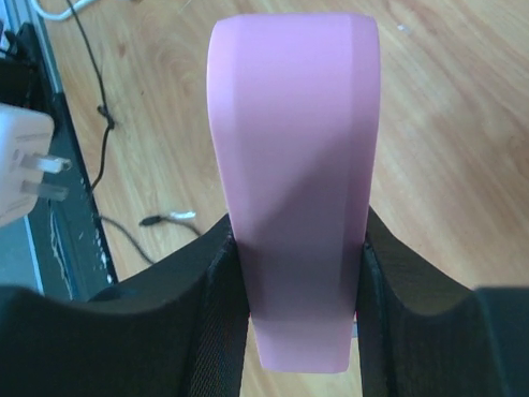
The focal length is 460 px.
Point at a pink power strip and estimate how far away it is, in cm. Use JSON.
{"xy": [295, 60], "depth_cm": 8.1}
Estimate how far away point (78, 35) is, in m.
0.55
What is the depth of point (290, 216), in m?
0.10
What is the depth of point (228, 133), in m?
0.09
